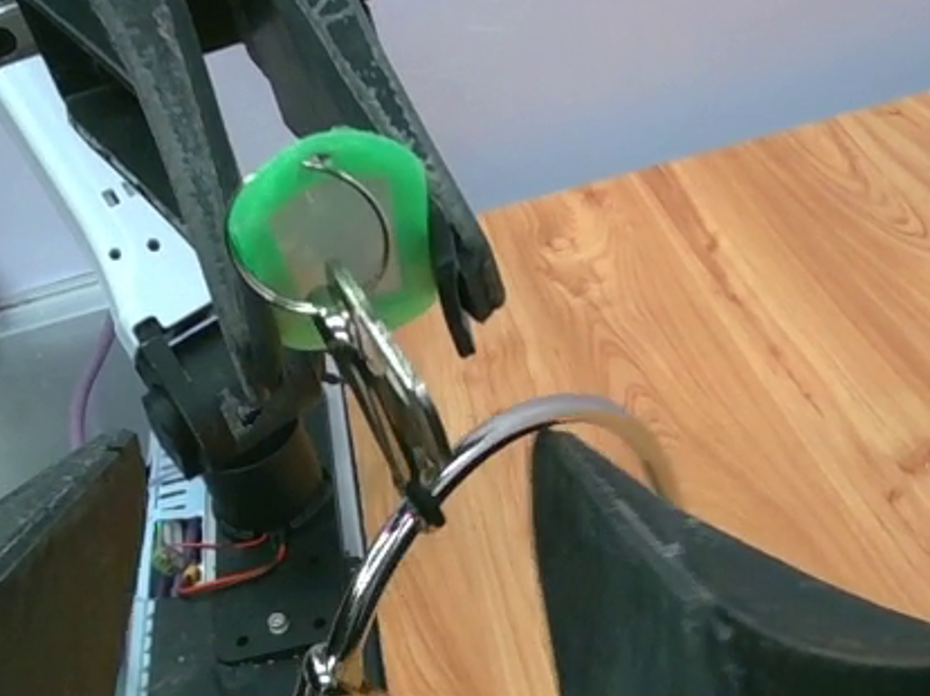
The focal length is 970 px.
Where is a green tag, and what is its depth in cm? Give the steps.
Pixel: (331, 232)
Edge pixels: (228, 227), (427, 227)
Size in pixels = 427 − 228 = 199 px
Real size ≈ 2.1 cm
Depth = focal length × real size ÷ size in pixels = 970 × 2.1 ÷ 199 = 10.2 cm
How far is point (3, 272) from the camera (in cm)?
79.3
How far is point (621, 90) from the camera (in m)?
0.740
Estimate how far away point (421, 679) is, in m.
0.451
